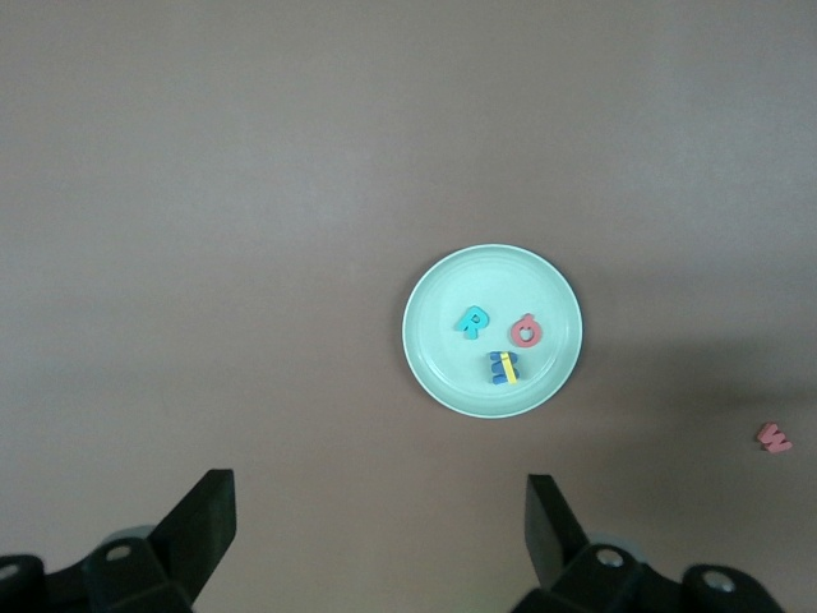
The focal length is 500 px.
From the fingertips, the distance to the teal letter located at (474, 321) comes to 418mm.
